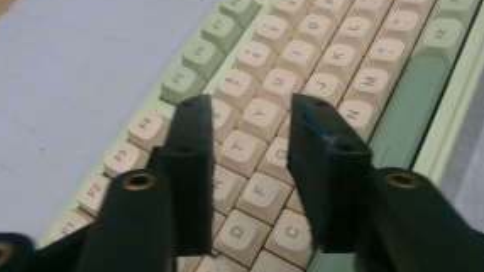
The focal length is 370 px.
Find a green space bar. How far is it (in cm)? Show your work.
Pixel: (395, 144)
Edge pixels: (390, 103), (428, 121)
Size in pixels = sqrt((428 - 390)^2 + (121 - 103)^2) = 42 px
Actual size ≈ 1.6 cm
Distance = focal length * actual size / size in pixels = 370 * 1.6 / 42 = 14.1 cm
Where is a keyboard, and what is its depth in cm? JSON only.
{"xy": [357, 27], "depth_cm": 17.7}
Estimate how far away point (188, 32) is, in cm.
25.7
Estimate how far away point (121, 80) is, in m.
0.252
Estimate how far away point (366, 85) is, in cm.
16.0
